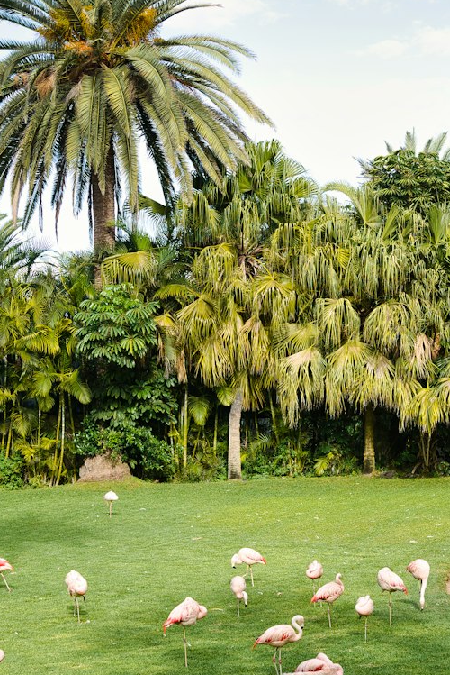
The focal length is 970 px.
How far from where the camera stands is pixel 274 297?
80.7 feet

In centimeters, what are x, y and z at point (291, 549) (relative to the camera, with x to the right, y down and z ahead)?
(107, 340, 1543)

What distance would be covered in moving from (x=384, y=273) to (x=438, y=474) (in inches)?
214

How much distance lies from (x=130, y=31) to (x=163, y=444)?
1066cm

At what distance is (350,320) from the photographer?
23933mm

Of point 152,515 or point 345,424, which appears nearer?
point 152,515

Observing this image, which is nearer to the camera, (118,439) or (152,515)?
(152,515)

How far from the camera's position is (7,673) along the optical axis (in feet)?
28.6

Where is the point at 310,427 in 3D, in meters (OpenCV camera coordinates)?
(2.35, 2.48, 26.50)

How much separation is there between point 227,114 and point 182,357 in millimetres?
6533

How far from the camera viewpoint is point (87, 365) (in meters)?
25.6

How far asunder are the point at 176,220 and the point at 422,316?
23.8ft

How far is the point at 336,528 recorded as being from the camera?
17246 millimetres

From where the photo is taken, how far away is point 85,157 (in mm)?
24682

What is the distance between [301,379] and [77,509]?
6.34 m

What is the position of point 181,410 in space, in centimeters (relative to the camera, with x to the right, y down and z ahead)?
(-117, 198, 2636)

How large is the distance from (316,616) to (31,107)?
57.0ft

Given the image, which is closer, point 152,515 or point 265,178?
point 152,515

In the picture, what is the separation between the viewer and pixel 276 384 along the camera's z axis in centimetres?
2467

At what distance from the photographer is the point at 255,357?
79.4ft

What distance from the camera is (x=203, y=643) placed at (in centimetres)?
993
